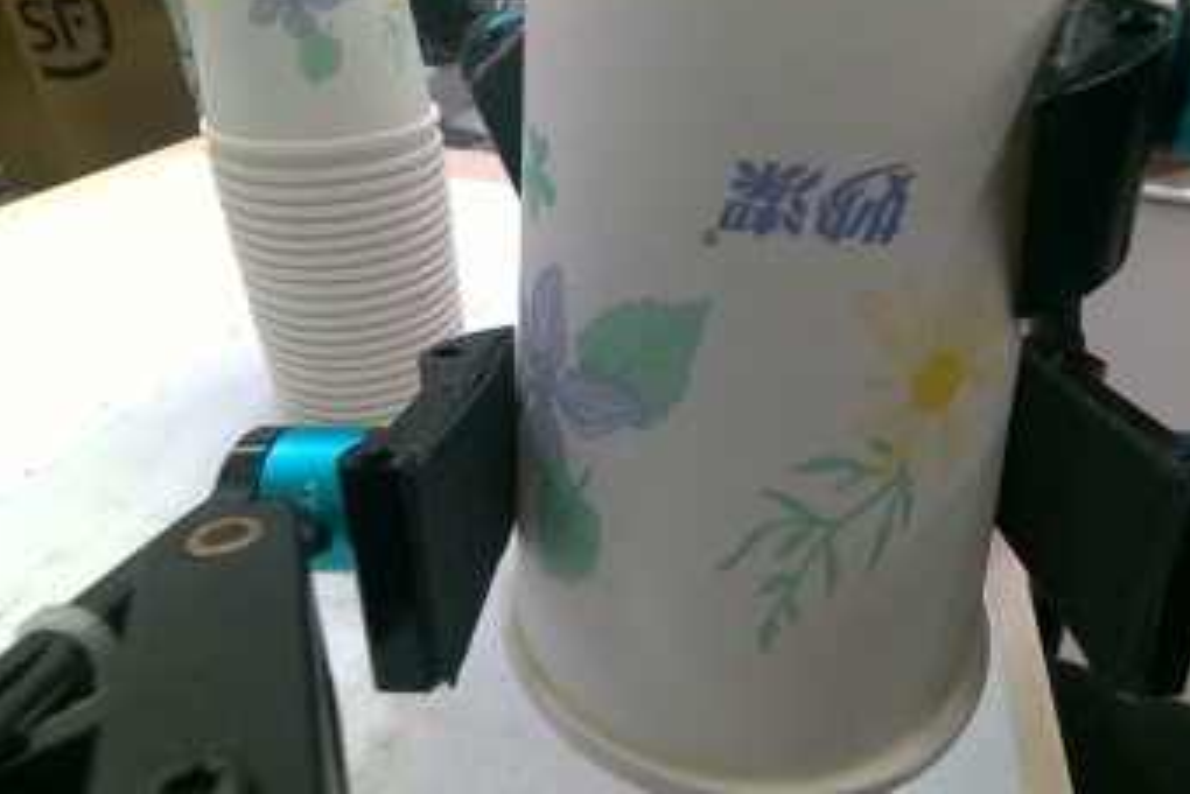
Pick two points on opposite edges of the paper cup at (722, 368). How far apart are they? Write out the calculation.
True size ≈ 5.2 cm
Endpoints: (519, 362), (1013, 377)
Size in the image = sqrt((1013 - 519)^2 + (377 - 362)^2) = 494 px
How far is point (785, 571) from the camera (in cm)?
7.6
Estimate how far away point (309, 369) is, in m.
0.260
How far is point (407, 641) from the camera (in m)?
0.076
